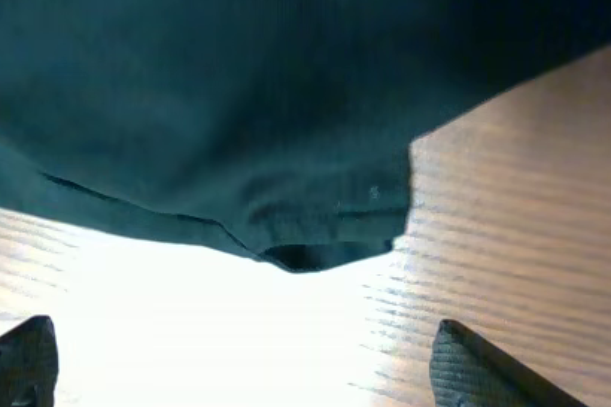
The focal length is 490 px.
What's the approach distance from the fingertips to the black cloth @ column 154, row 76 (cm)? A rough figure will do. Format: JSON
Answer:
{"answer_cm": 7}
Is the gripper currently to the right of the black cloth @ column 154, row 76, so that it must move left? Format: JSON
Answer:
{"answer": true}
